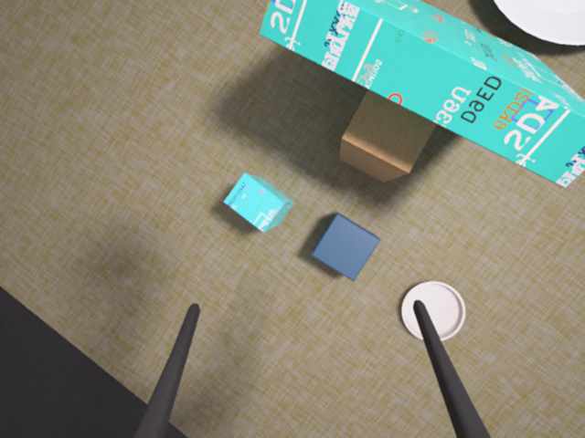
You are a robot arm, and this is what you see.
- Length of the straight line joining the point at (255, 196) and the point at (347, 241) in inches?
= 3.5
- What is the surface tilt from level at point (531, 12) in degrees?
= 30
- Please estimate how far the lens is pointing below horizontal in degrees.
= 83
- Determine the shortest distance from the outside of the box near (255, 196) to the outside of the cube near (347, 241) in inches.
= 1.5
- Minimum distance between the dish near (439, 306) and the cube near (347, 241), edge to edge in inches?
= 2.1
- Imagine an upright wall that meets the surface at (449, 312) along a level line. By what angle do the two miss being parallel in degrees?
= 90
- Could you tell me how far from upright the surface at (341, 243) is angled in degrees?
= 90
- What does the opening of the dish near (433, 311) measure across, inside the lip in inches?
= 2.1
